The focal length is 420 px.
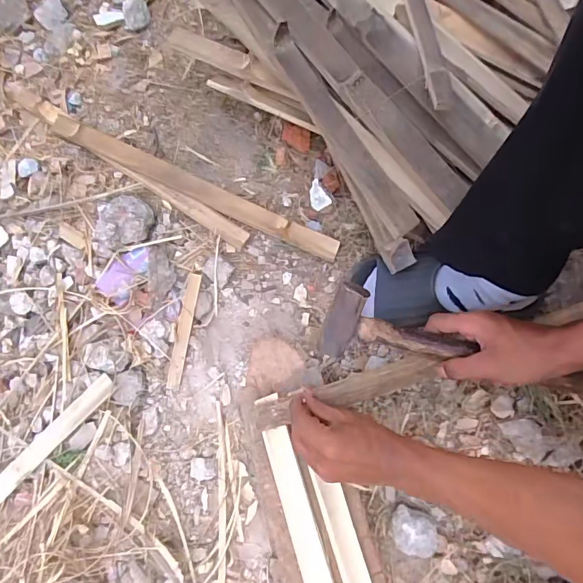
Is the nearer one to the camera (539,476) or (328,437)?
(539,476)

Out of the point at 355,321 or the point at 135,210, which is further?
the point at 135,210

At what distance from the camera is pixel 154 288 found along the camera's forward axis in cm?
58.5

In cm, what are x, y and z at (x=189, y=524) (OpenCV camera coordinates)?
(-12.8, 29.1, 50.2)

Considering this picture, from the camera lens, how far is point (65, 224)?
62.2 centimetres

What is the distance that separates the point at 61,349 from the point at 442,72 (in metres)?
0.61

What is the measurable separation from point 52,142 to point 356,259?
52.7 cm

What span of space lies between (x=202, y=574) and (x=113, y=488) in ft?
0.50

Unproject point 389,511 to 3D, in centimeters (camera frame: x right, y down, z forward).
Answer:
(11.8, 26.8, 50.3)

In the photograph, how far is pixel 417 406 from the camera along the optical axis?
1.786ft

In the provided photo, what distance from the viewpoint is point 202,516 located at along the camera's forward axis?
0.51 m

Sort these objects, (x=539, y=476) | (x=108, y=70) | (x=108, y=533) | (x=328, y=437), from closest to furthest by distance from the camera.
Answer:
(x=539, y=476) < (x=328, y=437) < (x=108, y=533) < (x=108, y=70)

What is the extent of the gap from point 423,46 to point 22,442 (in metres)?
0.71

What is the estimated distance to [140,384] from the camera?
0.55 m

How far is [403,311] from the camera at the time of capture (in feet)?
1.74

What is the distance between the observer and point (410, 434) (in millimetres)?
536

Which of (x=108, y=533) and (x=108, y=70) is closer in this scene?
(x=108, y=533)

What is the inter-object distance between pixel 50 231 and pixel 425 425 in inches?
23.81

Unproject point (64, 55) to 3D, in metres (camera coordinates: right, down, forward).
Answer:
(-0.391, -0.405, 0.717)

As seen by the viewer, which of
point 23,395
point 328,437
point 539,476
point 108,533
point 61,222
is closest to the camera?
point 539,476

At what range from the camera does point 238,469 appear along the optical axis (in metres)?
0.53

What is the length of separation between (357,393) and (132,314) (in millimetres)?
330

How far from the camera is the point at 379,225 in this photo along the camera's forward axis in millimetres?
530
